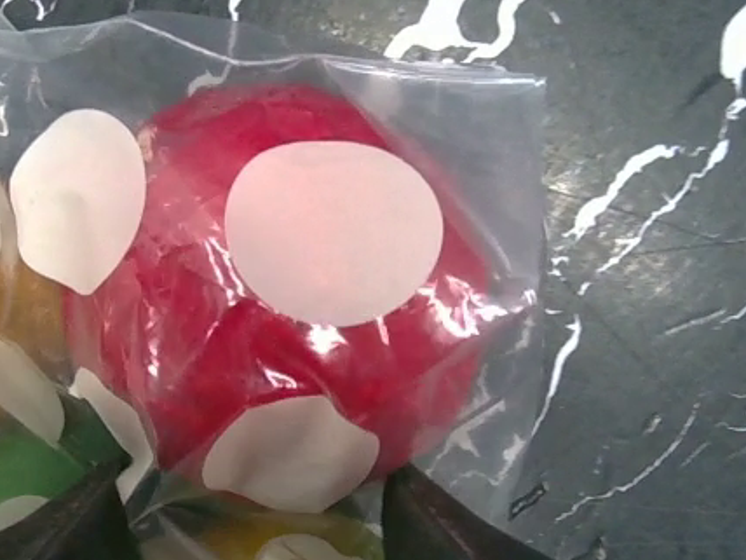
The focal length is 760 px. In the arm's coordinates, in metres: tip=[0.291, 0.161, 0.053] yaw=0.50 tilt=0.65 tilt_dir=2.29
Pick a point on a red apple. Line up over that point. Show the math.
Red apple: pixel (290, 302)
Where the gripper would land: (253, 474)
Error right in the picture ≈ 0.011 m
Error up in the picture ≈ 0.039 m
Picture right, in the arm's axes = (cos(yaw), sin(yaw)) = (cos(0.50), sin(0.50)) = (0.878, 0.479)
Picture up, in the arm's axes = (-sin(yaw), cos(yaw)) = (-0.479, 0.878)
Move = error right * picture right + error up * picture up = 0.011 * (0.878, 0.479) + 0.039 * (-0.479, 0.878) = (-0.009, 0.040) m
Target = tip + move = (0.291, 0.161) + (-0.009, 0.040) = (0.282, 0.201) m
Length of the move = sqrt((-0.009)^2 + 0.040^2) = 0.041 m
Lined up before the move (within 0.02 m)? 0.041 >= 0.02, so no
